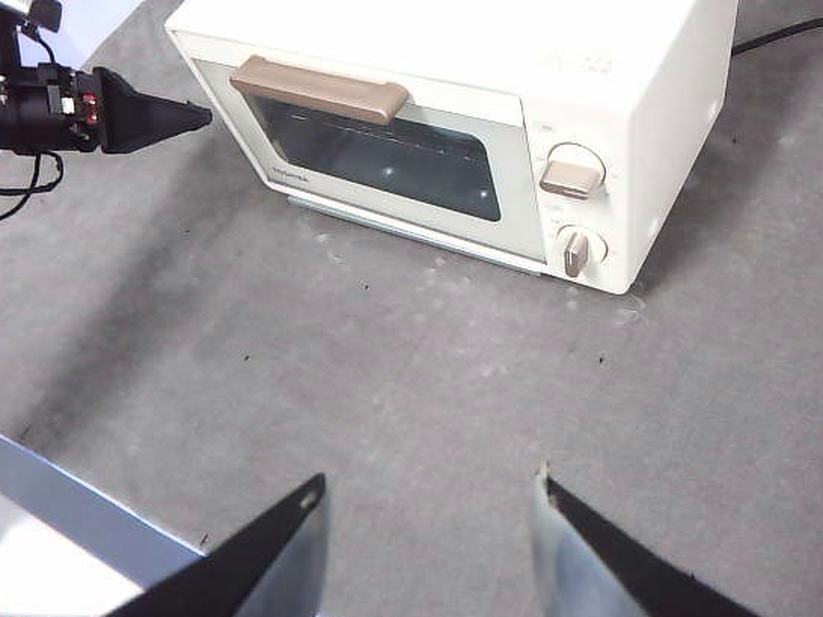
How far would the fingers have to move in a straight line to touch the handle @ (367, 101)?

34.9 cm

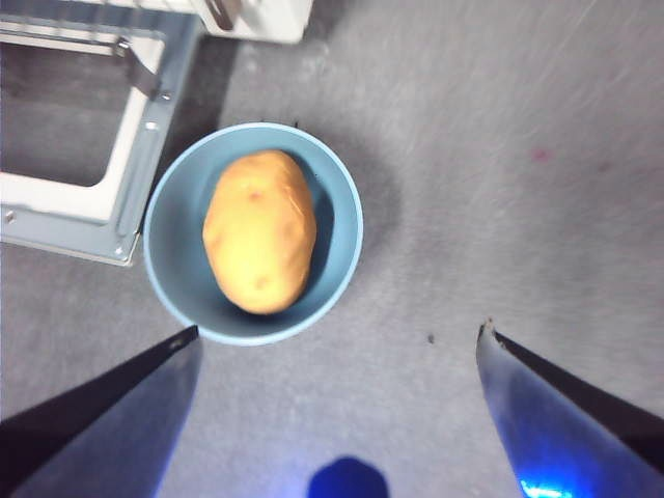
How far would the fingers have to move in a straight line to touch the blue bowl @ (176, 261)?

16.9 cm

